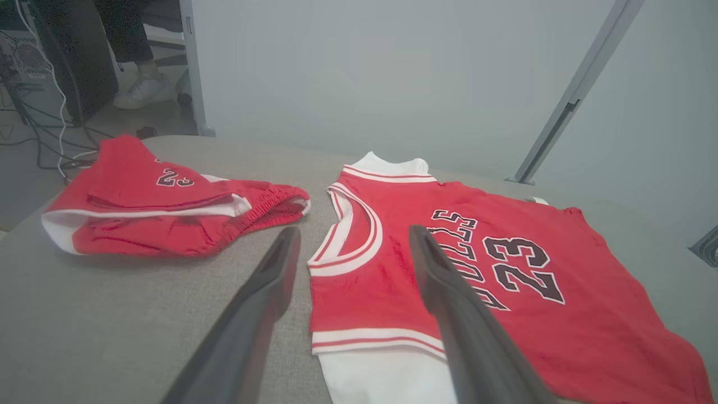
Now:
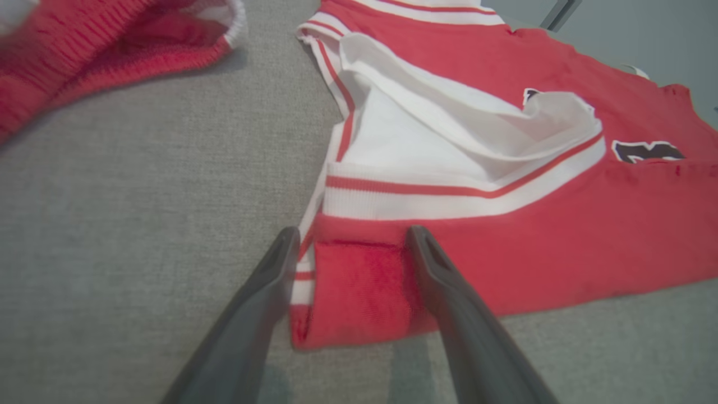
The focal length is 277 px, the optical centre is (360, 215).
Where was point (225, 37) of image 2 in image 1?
[302, 211]
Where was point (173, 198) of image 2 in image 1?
hidden
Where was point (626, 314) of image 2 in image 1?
hidden
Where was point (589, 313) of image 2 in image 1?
hidden
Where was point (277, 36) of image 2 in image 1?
[322, 205]
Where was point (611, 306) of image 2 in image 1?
hidden
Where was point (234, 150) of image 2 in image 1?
[300, 254]
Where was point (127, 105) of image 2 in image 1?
[264, 235]
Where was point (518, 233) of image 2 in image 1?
[416, 295]
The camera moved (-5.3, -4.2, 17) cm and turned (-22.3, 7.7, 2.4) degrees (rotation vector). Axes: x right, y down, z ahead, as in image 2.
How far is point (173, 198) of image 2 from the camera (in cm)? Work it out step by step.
Same point in image 1: hidden, so can't triangulate
Depth: about 9.9 cm
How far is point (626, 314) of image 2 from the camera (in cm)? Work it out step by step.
Same point in image 1: hidden, so can't triangulate
Depth: about 13.5 cm
